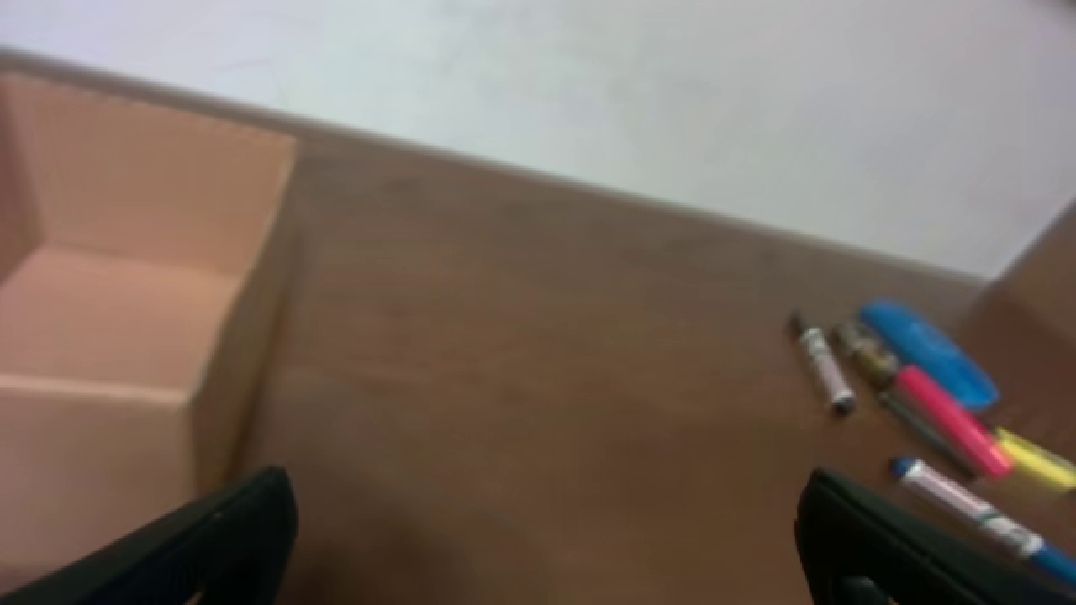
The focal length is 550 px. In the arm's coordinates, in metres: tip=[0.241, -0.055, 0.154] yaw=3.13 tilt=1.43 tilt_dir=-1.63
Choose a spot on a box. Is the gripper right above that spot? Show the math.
Box: at (147, 241)
Where the gripper would land: below the image
Error right in the image ≈ -0.198 m
Error up in the image ≈ 0.224 m
Image right, in the arm's axes = (cos(yaw), sin(yaw)) = (cos(3.13), sin(3.13)) = (-1.000, 0.012)
Image up, in the arm's axes = (-sin(yaw), cos(yaw)) = (-0.012, -1.000)
Move = error right · image right + error up · image up = -0.198 · (-1.000, 0.012) + 0.224 · (-0.012, -1.000) = (0.195, -0.226) m
Target = tip + move = (0.241, -0.055) + (0.195, -0.226) = (0.436, -0.281) m
Length of the move = √(0.195² + (-0.226)²) = 0.298 m
Lined up (within 0.02 m)? 0.298 ≥ 0.02, so no
